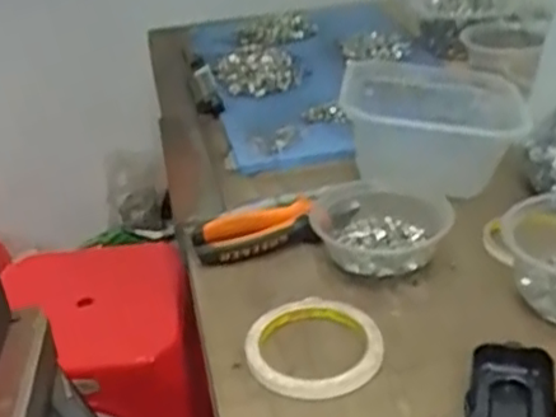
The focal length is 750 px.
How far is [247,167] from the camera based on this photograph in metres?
0.77

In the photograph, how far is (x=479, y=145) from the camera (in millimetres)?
826

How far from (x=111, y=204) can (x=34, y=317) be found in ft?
2.89

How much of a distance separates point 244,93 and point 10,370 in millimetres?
467

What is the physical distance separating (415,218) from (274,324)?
169 mm

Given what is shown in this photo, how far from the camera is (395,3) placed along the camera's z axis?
1.11m

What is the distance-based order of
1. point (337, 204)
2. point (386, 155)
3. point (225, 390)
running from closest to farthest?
point (225, 390), point (337, 204), point (386, 155)

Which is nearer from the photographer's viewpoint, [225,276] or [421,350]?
[421,350]

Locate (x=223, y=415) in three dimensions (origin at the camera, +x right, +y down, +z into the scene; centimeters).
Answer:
(-3.6, 13.8, 50.0)

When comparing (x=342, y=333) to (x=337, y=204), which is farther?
(x=337, y=204)

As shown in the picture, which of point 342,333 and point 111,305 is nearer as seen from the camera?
point 342,333

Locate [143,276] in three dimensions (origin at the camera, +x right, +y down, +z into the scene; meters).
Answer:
(-0.183, 0.092, 1.016)

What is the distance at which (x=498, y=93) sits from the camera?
0.77m

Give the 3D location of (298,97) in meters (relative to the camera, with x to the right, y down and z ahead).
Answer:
(0.026, -0.142, 0.959)

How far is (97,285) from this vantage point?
104.6cm

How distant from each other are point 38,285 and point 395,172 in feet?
1.79

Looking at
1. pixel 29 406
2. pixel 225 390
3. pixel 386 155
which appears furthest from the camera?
pixel 386 155

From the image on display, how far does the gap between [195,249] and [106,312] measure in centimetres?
41.1

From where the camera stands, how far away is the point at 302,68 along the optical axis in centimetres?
95.5

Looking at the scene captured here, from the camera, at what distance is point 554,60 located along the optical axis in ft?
2.24

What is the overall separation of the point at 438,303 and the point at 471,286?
0.115ft

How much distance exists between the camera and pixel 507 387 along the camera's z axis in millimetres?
497

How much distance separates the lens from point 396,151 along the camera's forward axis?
2.520ft
